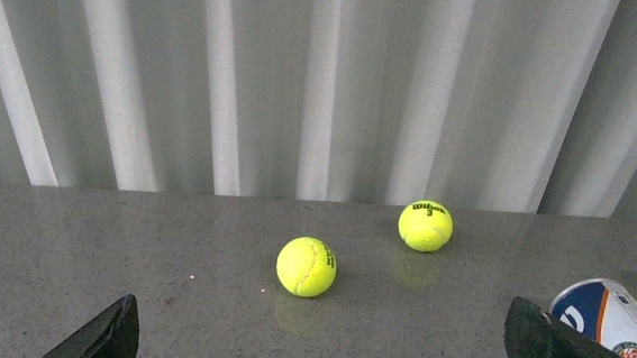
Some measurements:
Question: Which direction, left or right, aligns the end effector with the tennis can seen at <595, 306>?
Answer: right

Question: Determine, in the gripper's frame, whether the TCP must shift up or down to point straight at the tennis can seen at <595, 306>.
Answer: Go down.

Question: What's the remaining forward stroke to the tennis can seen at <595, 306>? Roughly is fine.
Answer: 18 centimeters in the pointing direction.

